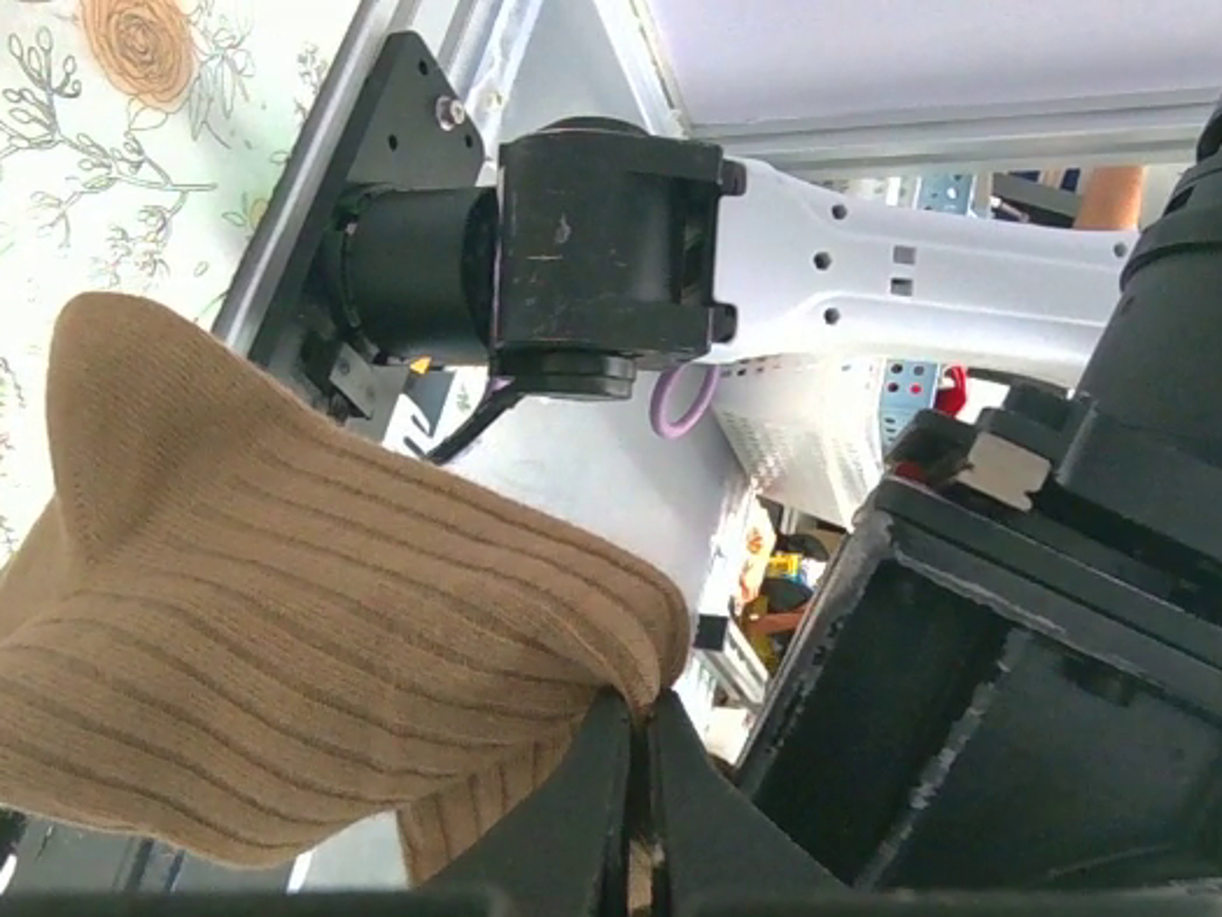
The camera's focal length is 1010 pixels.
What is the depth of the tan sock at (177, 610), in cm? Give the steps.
Physical size ~ 7.8 cm
Edges: (160, 838), (198, 331)
Size in pixels = sqrt((198 - 160)**2 + (838 - 331)**2) = 508 px
Distance from the camera = focal length * physical size / size in pixels = 1010 * 7.8 / 508 = 15.5 cm
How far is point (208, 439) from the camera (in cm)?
16.3
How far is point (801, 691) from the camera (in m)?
0.14
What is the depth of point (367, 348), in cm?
38.6
